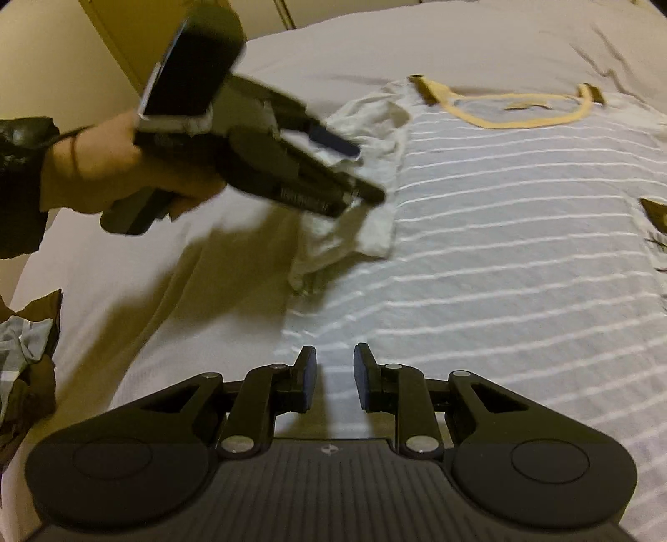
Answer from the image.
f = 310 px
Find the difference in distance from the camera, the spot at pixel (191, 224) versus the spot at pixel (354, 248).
roughly 0.069 m

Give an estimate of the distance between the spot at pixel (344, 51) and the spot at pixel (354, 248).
roughly 0.414 m

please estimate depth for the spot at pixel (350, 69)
roughly 0.361 m

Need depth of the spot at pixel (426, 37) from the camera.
roughly 0.391 m

